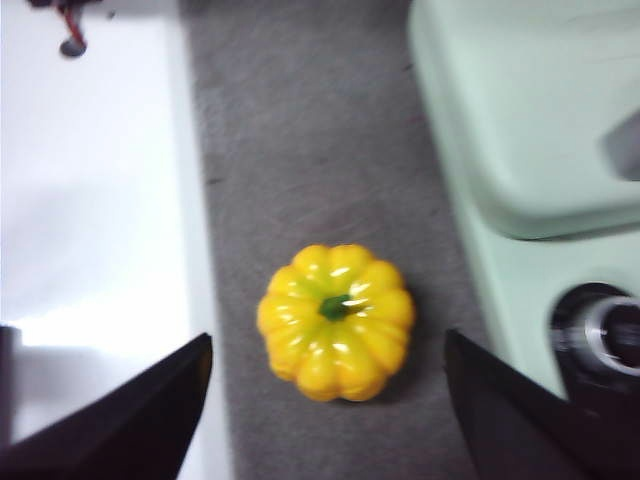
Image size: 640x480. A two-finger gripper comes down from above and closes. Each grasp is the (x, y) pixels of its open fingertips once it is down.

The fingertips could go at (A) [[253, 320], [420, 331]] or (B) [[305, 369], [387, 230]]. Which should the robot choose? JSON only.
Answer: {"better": "A", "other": "finger_hits_object"}

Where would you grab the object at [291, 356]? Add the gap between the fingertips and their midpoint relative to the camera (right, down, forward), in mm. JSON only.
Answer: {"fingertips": [[254, 339], [418, 306]], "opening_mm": 90, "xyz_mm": [5, 46, 243]}

